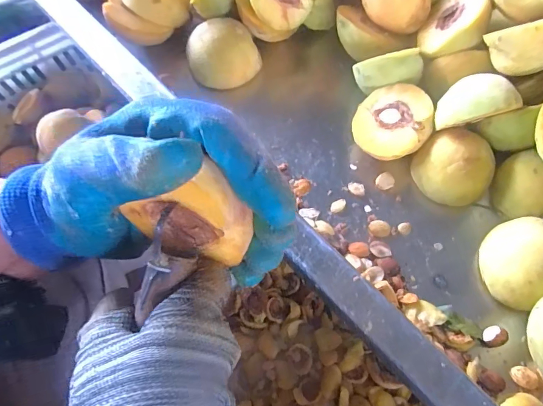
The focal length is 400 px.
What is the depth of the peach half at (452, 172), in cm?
31.7
